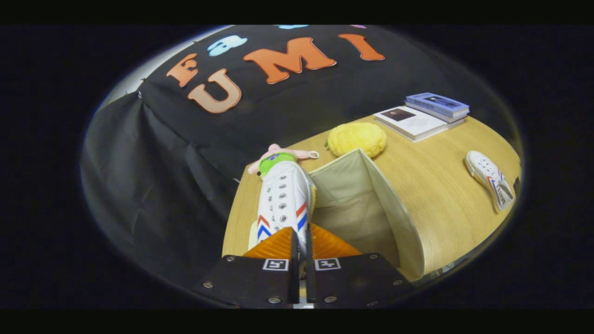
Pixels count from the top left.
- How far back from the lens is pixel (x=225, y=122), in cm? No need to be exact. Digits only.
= 68
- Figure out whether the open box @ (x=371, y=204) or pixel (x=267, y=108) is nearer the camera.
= open box @ (x=371, y=204)
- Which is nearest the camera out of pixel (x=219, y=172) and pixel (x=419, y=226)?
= pixel (x=419, y=226)
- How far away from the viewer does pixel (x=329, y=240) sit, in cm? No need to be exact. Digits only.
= 11
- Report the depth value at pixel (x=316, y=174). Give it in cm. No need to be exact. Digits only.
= 26
